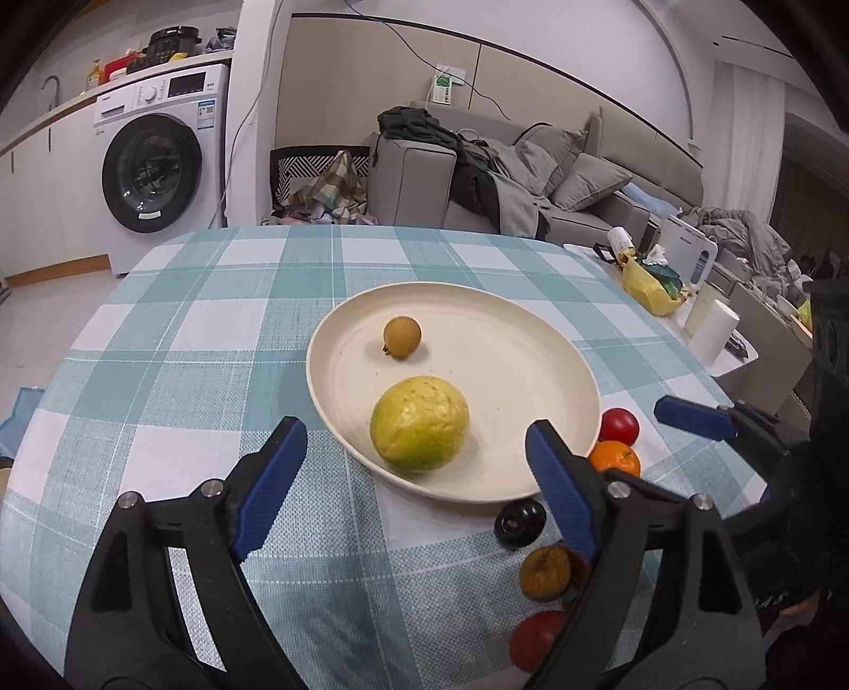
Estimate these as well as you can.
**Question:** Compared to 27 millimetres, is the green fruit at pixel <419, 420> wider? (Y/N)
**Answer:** Y

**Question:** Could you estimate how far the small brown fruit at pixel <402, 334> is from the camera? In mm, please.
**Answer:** The camera is 226 millimetres from the small brown fruit at pixel <402, 334>.

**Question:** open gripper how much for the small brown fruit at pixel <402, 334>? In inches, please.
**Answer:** The small brown fruit at pixel <402, 334>: about 1.0 inches.

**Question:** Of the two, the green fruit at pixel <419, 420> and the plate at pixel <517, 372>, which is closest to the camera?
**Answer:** Should be the green fruit.

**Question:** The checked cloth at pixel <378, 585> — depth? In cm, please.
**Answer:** Close to 11.3 centimetres.

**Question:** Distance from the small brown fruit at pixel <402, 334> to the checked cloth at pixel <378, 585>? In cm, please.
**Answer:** Roughly 15.9 centimetres in a straight line.

